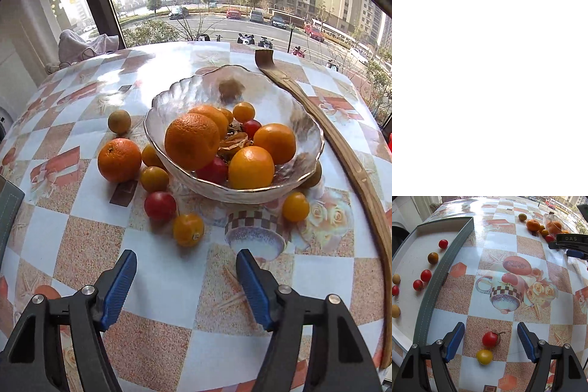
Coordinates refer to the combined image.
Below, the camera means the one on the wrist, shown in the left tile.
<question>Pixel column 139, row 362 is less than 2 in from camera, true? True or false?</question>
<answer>False.</answer>
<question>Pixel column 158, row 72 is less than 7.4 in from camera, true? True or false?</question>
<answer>False.</answer>
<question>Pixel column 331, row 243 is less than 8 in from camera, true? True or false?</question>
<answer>True.</answer>
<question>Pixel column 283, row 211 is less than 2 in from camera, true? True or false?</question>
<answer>False.</answer>
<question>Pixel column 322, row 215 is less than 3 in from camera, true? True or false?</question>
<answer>False.</answer>
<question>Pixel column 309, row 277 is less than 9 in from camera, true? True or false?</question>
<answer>True.</answer>
